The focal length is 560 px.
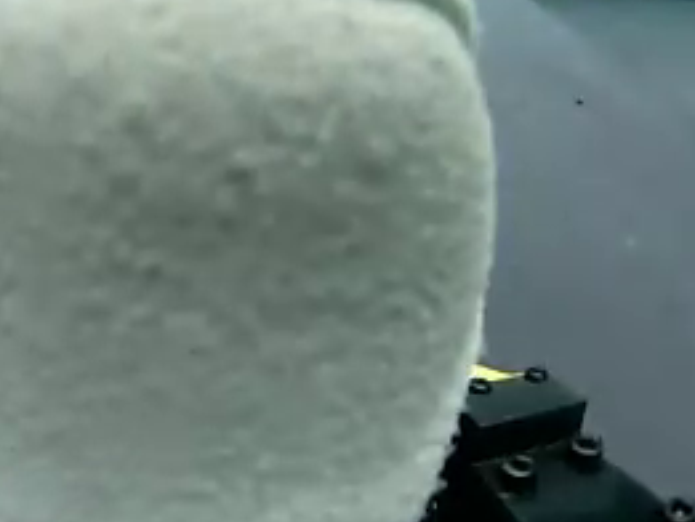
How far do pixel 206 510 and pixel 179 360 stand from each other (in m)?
0.018

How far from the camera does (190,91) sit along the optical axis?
0.122 feet

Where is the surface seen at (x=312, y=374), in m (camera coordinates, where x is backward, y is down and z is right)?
(-0.049, 0.010, -0.003)

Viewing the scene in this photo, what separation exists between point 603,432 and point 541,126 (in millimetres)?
143

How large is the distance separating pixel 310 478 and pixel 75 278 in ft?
0.100

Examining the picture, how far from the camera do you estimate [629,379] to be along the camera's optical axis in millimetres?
150

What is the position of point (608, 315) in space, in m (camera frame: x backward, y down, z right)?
(-0.166, 0.021, 0.084)

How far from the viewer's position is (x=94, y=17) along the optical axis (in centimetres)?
3.4

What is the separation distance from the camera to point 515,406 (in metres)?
0.082

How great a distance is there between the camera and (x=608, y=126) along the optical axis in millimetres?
244

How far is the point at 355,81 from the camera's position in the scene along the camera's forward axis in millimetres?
41

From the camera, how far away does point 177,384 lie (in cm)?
4.5

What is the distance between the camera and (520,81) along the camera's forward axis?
26.4 centimetres

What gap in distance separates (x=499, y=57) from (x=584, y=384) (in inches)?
7.62

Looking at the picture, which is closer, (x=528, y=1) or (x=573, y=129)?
(x=573, y=129)

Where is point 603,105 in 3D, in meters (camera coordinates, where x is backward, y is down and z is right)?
(-0.258, -0.069, 0.134)

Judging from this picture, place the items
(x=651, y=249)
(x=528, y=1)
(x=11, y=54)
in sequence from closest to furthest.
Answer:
1. (x=11, y=54)
2. (x=651, y=249)
3. (x=528, y=1)

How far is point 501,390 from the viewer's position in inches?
3.42

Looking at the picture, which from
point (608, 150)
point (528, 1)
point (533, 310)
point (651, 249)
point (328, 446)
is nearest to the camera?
point (328, 446)

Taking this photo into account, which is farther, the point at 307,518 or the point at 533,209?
the point at 533,209

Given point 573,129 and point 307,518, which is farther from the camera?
point 573,129

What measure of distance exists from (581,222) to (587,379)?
6.7cm
